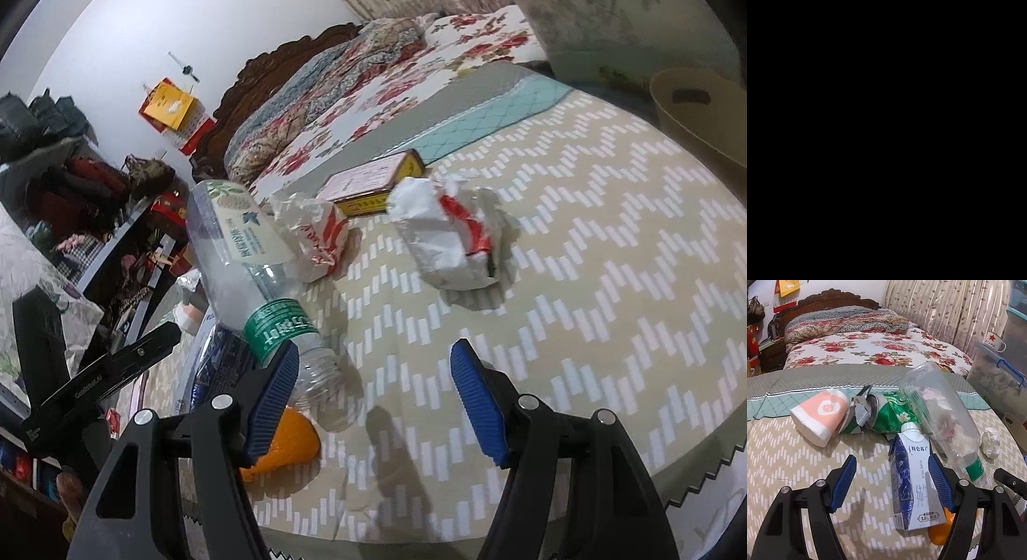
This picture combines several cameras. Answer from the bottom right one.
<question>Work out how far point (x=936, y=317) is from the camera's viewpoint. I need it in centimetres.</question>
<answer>112.0 centimetres</answer>
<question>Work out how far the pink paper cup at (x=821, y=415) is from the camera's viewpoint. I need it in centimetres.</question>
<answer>17.4 centimetres</answer>
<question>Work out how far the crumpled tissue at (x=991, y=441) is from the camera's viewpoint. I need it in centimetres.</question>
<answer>19.7 centimetres</answer>
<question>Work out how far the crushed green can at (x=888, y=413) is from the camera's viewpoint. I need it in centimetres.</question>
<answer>18.7 centimetres</answer>
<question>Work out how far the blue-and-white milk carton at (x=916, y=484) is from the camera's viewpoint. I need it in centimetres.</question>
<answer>12.0 centimetres</answer>
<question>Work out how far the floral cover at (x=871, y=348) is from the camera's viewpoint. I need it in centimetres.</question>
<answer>74.3 centimetres</answer>
